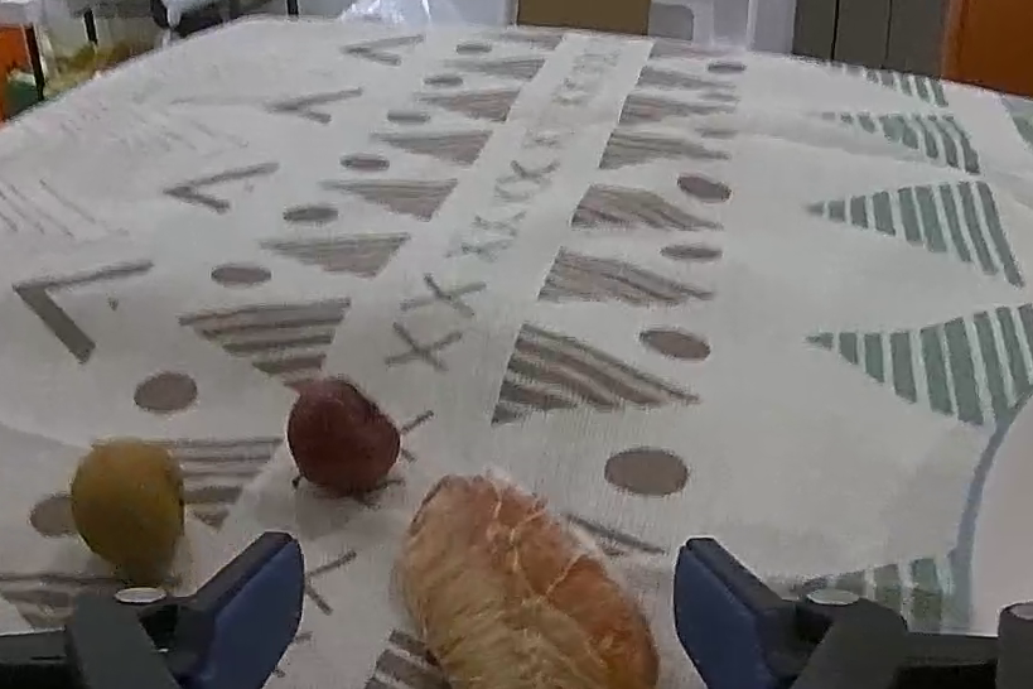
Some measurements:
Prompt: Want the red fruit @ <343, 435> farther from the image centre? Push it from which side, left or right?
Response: Right.

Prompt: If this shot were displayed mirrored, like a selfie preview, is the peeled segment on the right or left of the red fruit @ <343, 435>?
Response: Left.

